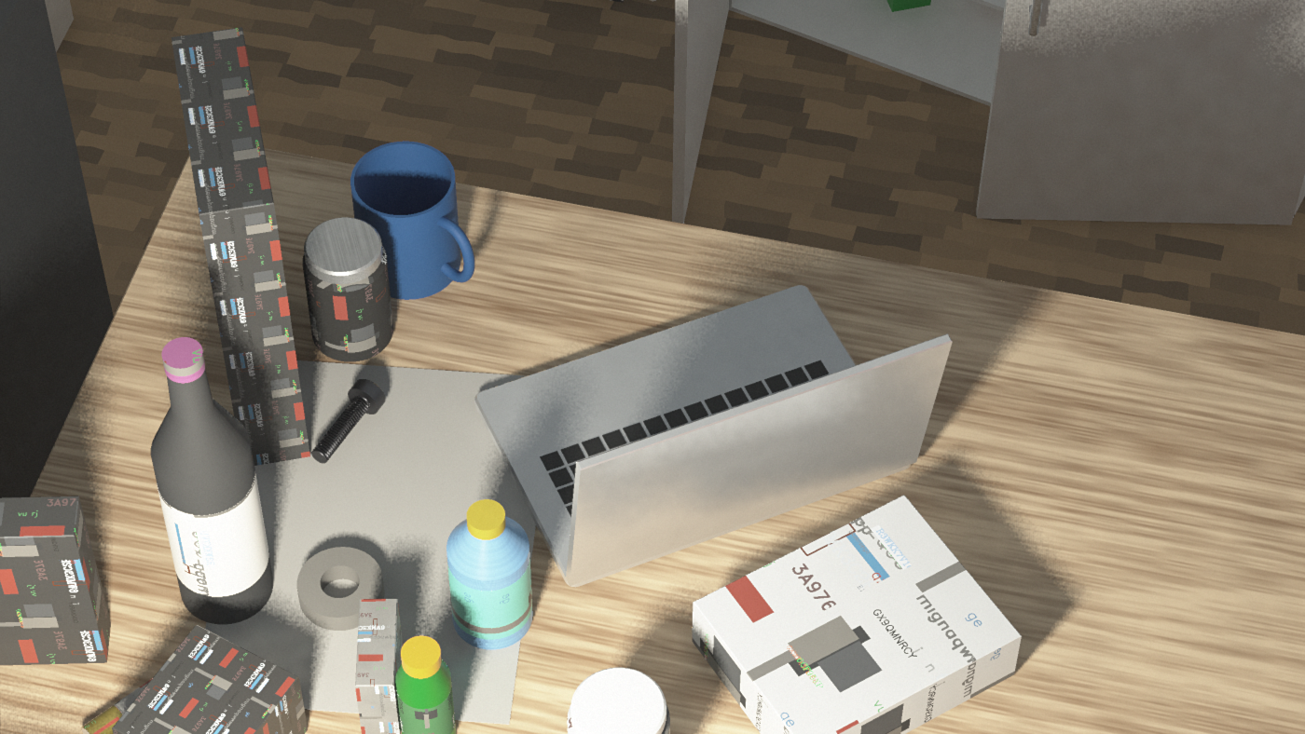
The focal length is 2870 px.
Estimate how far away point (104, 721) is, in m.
2.24
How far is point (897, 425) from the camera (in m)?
2.34
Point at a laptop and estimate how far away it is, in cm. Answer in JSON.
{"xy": [712, 453], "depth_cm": 224.3}
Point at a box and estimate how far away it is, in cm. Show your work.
Position in the image: (857, 632)
Endpoints: (735, 700), (973, 579)
Size in the image = sqrt((973 - 735)^2 + (700 - 579)^2) = 267 px
Physical size ≈ 21.3 cm
Distance = focal length * physical size / size in the image = 2870 * 21.3 / 267 = 229.0 cm
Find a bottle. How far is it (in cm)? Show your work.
Position in the image: (489, 577)
Endpoints: (448, 577), (529, 571)
Size in the image = sqrt((529 - 448)^2 + (577 - 571)^2) = 81 px
Physical size ≈ 6.3 cm
Distance = focal length * physical size / size in the image = 2870 * 6.3 / 81 = 223.2 cm
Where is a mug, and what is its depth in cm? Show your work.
Position in the image: (420, 235)
Endpoints: (392, 143), (428, 295)
Size in the image = sqrt((428 - 392)^2 + (295 - 143)^2) = 156 px
Physical size ≈ 13.8 cm
Distance = focal length * physical size / size in the image = 2870 * 13.8 / 156 = 253.9 cm
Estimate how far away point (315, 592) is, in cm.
232.1
